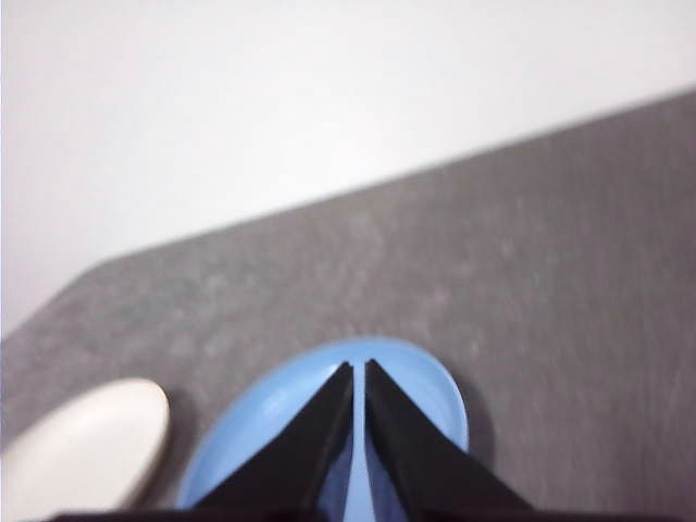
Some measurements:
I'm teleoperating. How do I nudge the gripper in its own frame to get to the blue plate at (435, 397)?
right by 5.4 cm, down by 13.9 cm, forward by 17.7 cm

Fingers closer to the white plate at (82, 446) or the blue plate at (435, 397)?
the blue plate

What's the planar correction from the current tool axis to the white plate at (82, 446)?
left by 25.6 cm, down by 25.6 cm

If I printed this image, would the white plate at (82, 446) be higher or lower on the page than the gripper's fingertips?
lower

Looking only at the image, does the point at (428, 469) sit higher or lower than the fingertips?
lower

